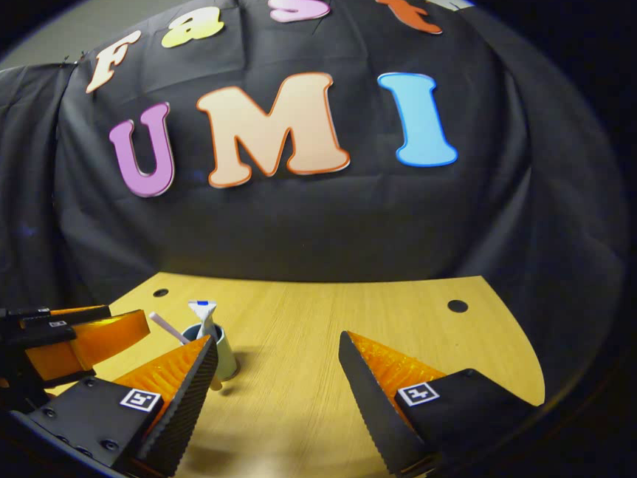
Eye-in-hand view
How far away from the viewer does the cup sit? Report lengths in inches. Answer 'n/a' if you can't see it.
12.5

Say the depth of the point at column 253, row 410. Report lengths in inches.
10.1

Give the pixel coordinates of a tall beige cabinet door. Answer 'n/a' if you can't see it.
n/a

